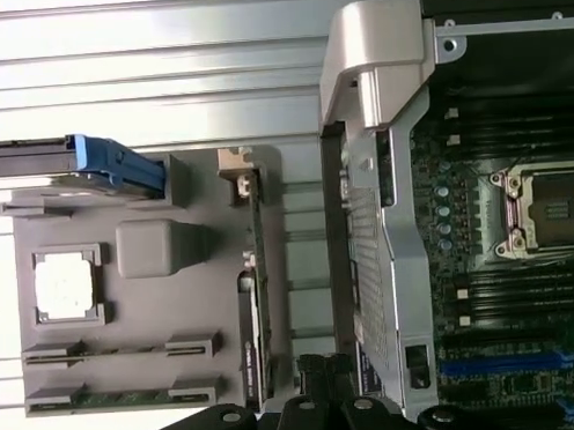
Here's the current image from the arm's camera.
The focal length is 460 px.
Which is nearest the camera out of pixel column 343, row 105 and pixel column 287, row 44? pixel column 343, row 105
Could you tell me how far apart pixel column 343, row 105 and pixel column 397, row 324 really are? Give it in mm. approximately 138 millimeters
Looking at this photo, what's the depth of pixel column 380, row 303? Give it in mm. approximately 240 millimeters
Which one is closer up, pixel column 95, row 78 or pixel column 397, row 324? pixel column 397, row 324
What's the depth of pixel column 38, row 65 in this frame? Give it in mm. approximately 381 millimeters
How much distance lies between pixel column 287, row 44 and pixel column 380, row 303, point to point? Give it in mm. approximately 237 millimeters
